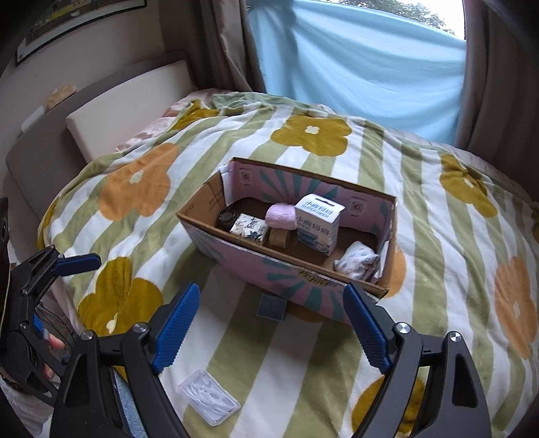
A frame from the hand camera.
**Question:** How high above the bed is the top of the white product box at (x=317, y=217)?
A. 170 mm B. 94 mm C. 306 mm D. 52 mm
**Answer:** B.

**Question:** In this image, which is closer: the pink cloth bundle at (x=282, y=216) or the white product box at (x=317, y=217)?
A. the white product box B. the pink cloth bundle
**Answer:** A.

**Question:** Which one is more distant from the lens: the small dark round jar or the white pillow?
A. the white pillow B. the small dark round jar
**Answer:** A.

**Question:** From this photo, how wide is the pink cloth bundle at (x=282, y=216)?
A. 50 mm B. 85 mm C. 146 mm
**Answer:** A.

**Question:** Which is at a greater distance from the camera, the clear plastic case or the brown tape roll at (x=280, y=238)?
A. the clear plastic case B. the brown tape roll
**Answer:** B.

